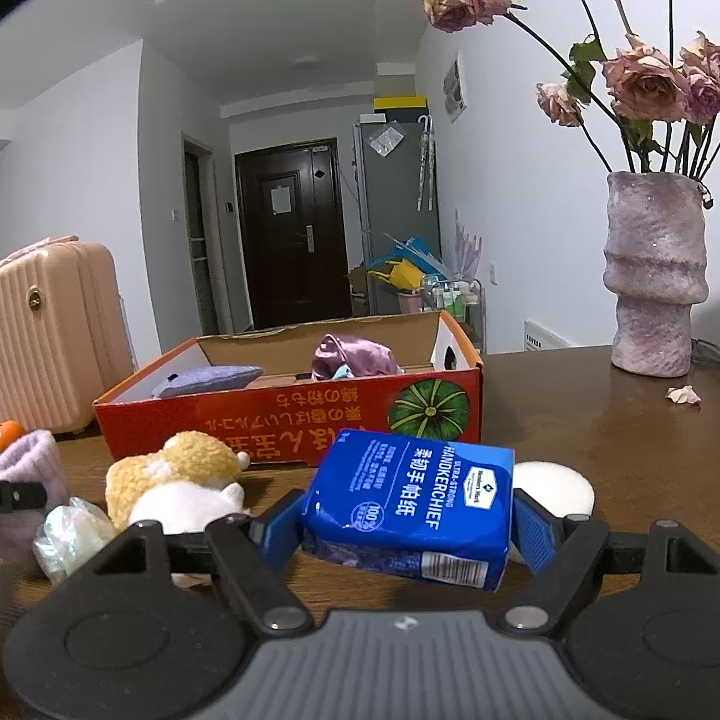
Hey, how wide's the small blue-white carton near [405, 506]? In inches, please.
2.4 inches
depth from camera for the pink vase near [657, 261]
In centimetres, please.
36.5 centimetres
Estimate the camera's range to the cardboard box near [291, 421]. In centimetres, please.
28.8 centimetres
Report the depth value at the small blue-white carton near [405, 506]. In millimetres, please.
121 millimetres
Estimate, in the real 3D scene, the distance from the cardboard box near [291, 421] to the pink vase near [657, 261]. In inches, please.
15.5 inches
